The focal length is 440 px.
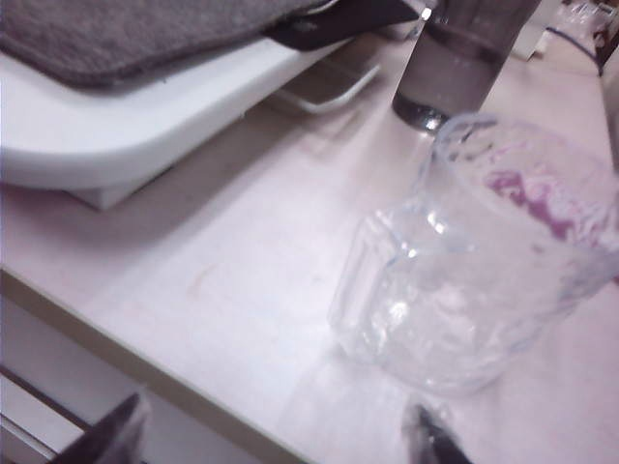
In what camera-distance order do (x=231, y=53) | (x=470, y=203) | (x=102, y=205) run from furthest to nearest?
(x=231, y=53)
(x=102, y=205)
(x=470, y=203)

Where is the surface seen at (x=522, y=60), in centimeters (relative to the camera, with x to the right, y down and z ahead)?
(27.3, -23.1, 58.9)

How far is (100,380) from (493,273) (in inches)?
8.11

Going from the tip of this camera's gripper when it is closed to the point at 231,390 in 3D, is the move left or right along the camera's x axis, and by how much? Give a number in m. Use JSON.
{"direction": "left", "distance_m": 0.024}

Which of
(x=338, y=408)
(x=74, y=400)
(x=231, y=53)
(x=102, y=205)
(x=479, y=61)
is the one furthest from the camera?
(x=479, y=61)

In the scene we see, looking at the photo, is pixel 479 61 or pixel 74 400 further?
pixel 479 61

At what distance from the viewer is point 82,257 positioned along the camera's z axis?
0.646 ft

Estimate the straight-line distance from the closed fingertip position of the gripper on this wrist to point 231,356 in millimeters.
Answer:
91

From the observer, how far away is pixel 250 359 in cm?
18.2

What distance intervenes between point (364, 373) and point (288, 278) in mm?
58

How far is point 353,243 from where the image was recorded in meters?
0.247

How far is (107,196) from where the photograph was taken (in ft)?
0.677

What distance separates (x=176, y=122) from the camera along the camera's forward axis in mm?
187

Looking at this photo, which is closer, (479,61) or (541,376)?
(541,376)

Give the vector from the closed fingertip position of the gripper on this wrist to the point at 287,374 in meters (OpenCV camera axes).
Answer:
(-0.003, 0.021, 0.087)

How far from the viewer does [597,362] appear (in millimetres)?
230

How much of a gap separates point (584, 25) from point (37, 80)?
0.984 meters

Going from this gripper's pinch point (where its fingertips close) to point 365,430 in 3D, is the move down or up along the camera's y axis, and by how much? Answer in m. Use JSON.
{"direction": "down", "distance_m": 0.040}

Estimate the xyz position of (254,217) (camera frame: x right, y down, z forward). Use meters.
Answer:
(-0.035, -0.009, 0.243)

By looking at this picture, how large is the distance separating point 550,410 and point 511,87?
1.334 ft

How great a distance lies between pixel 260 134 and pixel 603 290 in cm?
24.3

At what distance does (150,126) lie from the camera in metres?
0.179

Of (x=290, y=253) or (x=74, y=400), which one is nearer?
(x=290, y=253)

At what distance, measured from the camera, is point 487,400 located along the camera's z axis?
0.196 m

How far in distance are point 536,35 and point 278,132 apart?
455mm

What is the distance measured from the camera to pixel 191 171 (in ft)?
0.840

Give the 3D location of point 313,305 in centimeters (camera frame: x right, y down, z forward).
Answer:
(-0.2, 3.5, 21.0)
